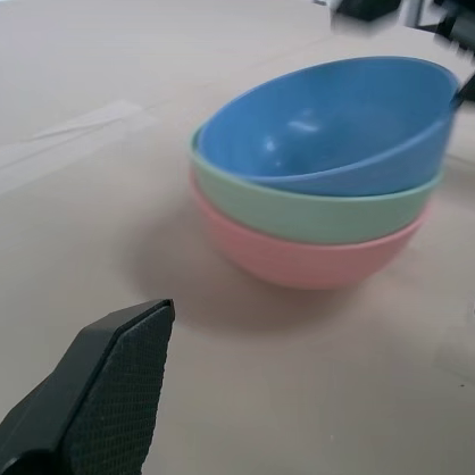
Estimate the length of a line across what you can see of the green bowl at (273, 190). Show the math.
True size ≈ 10.5 cm
Endpoints: (195, 176), (416, 217)
Size in pixels = √((416 - 195)² + (217 - 176)²) = 225 px
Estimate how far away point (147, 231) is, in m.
0.272
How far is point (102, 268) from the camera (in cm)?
24.5
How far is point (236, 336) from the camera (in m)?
0.215
